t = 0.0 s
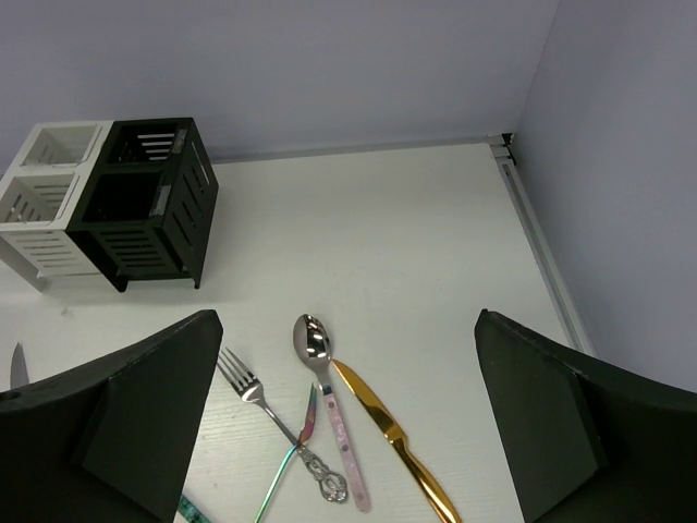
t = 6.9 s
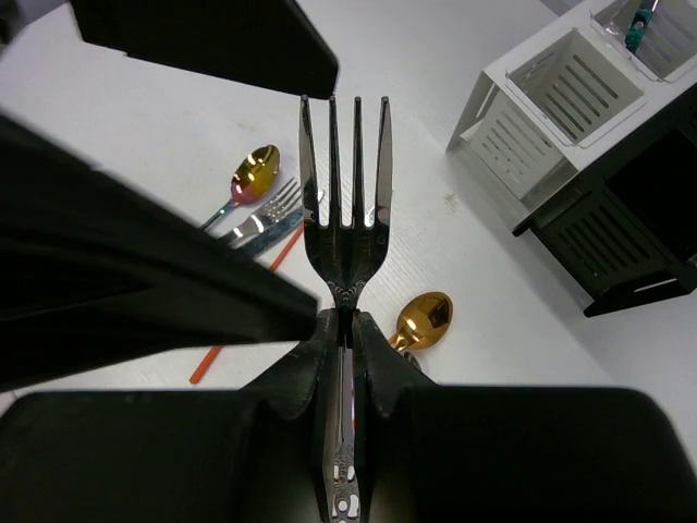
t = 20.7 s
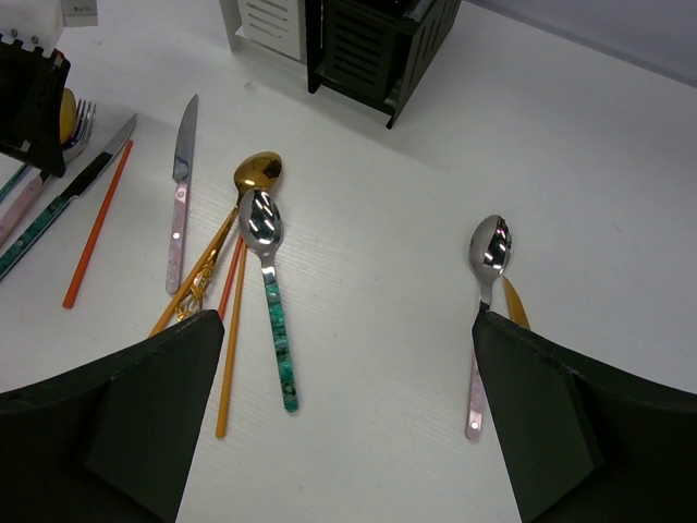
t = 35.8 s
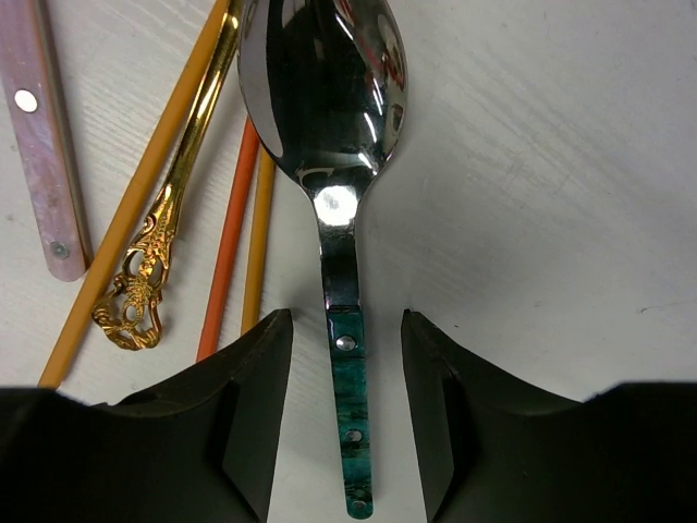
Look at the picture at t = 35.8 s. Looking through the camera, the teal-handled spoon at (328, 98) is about 108 millimetres away.
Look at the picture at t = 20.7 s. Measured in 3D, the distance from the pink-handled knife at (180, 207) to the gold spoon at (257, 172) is 86 millimetres.
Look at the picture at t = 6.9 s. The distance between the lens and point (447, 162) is 448 millimetres.
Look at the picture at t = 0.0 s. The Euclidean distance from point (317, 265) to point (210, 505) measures 296 millimetres.
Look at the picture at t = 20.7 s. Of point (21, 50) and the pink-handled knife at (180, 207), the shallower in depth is point (21, 50).
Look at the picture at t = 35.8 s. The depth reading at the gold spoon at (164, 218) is 130 millimetres.
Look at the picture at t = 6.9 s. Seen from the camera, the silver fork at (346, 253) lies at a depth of 130 millimetres.
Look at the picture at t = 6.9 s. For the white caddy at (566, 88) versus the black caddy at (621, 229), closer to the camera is the black caddy.
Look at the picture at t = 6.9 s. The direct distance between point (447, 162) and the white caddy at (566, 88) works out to 126 millimetres.
